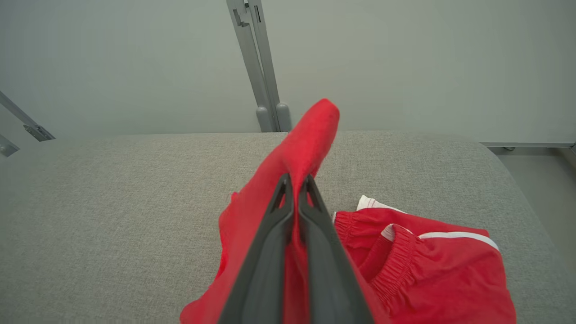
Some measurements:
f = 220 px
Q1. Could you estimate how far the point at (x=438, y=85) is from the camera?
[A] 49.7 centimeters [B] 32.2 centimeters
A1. A

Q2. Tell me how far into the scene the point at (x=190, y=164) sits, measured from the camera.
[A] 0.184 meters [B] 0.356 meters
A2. B

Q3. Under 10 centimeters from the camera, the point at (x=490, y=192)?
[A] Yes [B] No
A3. B

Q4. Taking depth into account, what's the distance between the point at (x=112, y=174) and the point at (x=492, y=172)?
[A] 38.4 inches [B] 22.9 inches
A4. B

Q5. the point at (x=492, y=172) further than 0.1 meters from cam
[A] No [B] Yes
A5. B

